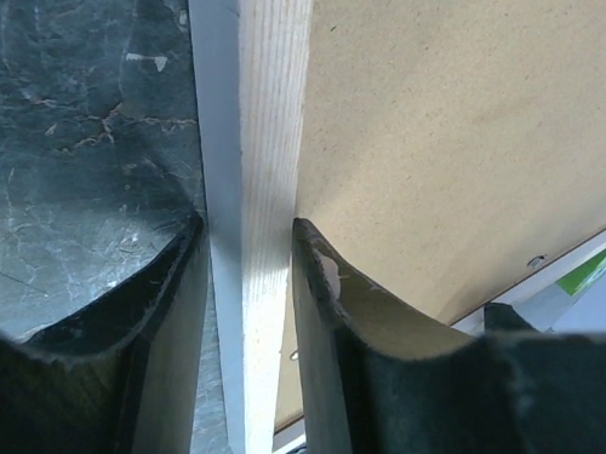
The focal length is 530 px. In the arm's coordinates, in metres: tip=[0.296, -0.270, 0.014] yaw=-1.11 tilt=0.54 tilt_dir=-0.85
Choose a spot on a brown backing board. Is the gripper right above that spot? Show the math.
Brown backing board: at (535, 15)
Going straight down, the gripper lands at: (246, 230)
Gap right in the picture ≈ 0.096 m
Gap up in the picture ≈ 0.044 m
Picture right, in the arm's axes = (cos(yaw), sin(yaw)) = (cos(-1.11), sin(-1.11)) = (0.445, -0.896)
Picture up, in the arm's axes = (-sin(yaw), cos(yaw)) = (0.896, 0.445)
Move = gap right × picture right + gap up × picture up = 0.096 × (0.445, -0.896) + 0.044 × (0.896, 0.445) = (0.082, -0.066) m
Goal = tip + move = (0.296, -0.270) + (0.082, -0.066) = (0.378, -0.336) m
Length of the move = √(0.082² + (-0.066)²) = 0.105 m
Lined up (within 0.02 m)? 0.105 ≥ 0.02, so no
